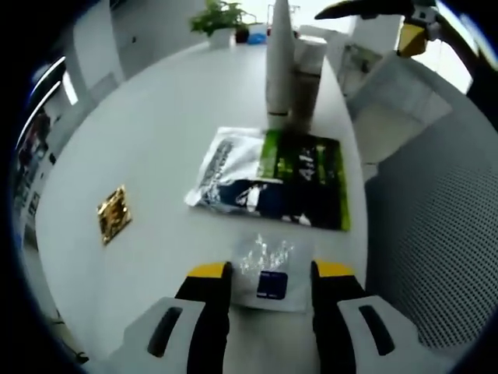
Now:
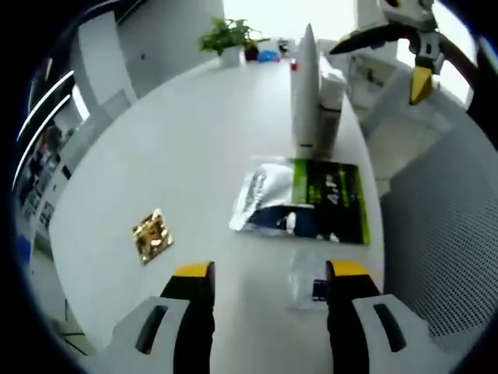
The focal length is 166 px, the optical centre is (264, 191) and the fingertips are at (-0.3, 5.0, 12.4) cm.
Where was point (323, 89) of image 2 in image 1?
[299, 52]
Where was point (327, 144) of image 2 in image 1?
[304, 115]
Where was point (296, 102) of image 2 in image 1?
[268, 66]
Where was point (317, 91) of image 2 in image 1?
[291, 54]
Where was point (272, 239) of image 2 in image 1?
[229, 217]
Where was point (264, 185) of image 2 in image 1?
[228, 158]
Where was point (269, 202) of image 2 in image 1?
[231, 175]
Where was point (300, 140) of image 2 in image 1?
[273, 109]
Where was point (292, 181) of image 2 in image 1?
[260, 153]
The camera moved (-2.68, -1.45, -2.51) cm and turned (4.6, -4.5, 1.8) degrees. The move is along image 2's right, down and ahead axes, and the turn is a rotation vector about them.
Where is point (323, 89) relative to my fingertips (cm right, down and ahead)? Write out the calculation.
Same point in image 1: (299, 52)
Lens distortion: too large to triangulate
Depth ≈ 14.8 cm
Right of the camera ≈ 6.5 cm
Down from the camera ≈ -11.2 cm
Offset = (right, down, depth) − fingertips = (6.5, -11.2, 14.8) − (-0.3, 5.0, 12.4) = (6.8, -16.2, 2.4) cm
Between the fingers? no
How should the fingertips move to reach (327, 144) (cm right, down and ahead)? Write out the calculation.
Same point in image 1: (304, 115)
Lens distortion: too large to triangulate
Depth ≈ 20.2 cm
Right of the camera ≈ 8.3 cm
Down from the camera ≈ -6.2 cm
Offset = (right, down, depth) − fingertips = (8.3, -6.2, 20.2) − (-0.3, 5.0, 12.4) = (8.6, -11.2, 7.8) cm
Between the fingers? no
